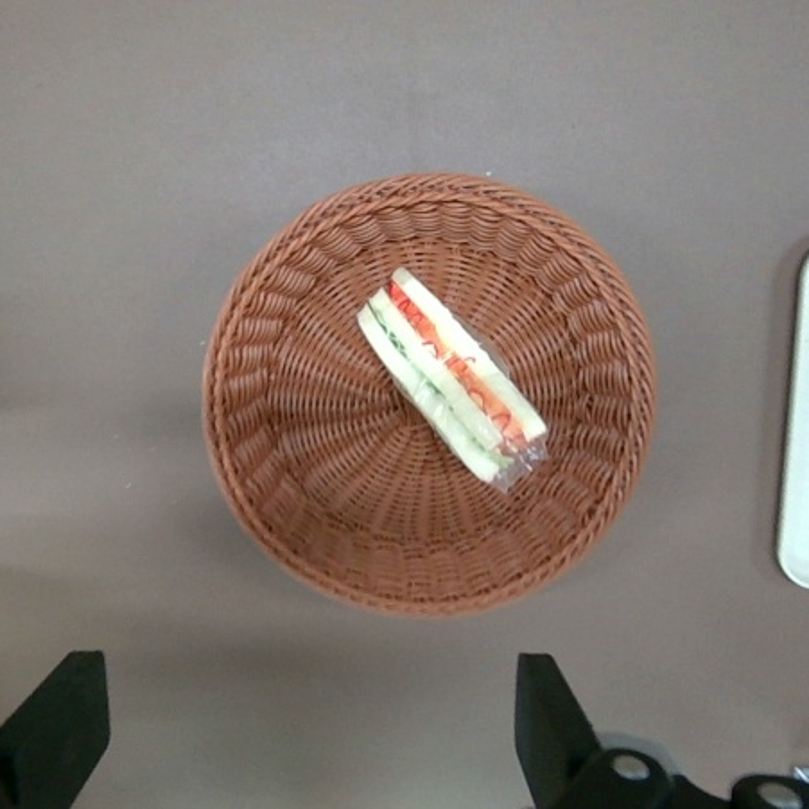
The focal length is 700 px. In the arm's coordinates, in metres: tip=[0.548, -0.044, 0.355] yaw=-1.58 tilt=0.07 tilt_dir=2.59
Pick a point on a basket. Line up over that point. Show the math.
Basket: at (338, 476)
Spot straight below the gripper: (365, 408)
Gap right in the image ≈ -0.021 m
Gap up in the image ≈ -0.051 m
Image right, in the arm's axes = (cos(yaw), sin(yaw)) = (cos(-1.58), sin(-1.58)) = (-0.009, -1.000)
Image up, in the arm's axes = (-sin(yaw), cos(yaw)) = (1.000, -0.009)
Move = gap right · image right + gap up · image up = -0.021 · (-0.009, -1.000) + (-0.051) · (1.000, -0.009) = (-0.051, 0.021) m
Goal = tip + move = (0.548, -0.044) + (-0.051, 0.021) = (0.497, -0.023) m
Distance to move = √((-0.051)² + 0.021²) = 0.055 m
Already lined up (within 0.02 m)? 0.055 ≥ 0.02, so no
